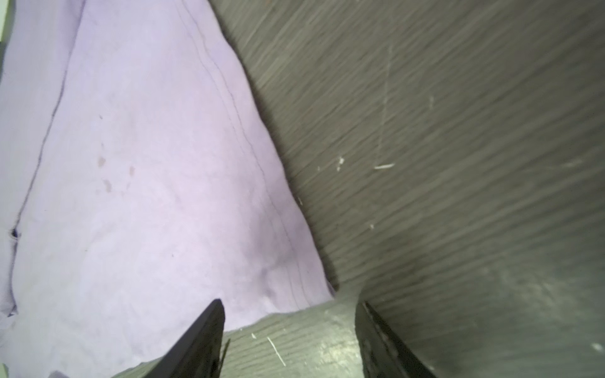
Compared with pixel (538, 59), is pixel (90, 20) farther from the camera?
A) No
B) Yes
B)

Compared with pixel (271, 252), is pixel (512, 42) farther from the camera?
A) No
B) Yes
A)

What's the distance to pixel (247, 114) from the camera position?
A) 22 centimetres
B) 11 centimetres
B)

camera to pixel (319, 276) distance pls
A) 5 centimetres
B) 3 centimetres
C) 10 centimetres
C)

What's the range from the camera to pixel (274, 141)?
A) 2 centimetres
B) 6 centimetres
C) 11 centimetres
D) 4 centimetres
C)

